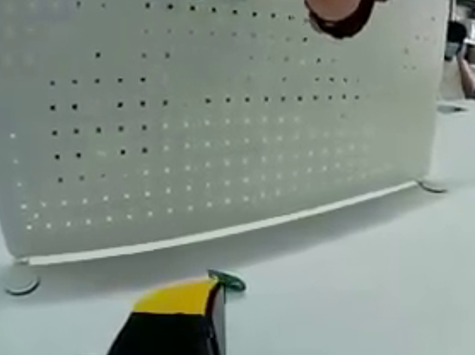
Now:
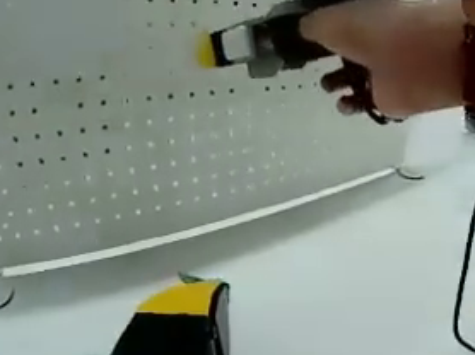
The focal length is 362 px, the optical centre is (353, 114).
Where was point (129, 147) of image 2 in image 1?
[165, 148]
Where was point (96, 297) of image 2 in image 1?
[122, 290]
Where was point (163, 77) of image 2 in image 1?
[201, 82]
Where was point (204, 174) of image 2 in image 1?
[235, 178]
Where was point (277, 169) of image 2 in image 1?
[305, 177]
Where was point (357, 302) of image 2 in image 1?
[379, 304]
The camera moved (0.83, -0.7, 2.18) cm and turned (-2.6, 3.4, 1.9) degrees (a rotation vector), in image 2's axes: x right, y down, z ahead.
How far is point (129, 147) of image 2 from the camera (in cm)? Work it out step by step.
Same point in image 1: (165, 148)
Lens distortion: too large to triangulate
Depth by eye ≈ 33.2 cm
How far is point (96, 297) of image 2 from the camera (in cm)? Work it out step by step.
Same point in image 1: (122, 290)
Lens distortion: too large to triangulate
Depth by eye ≈ 25.7 cm
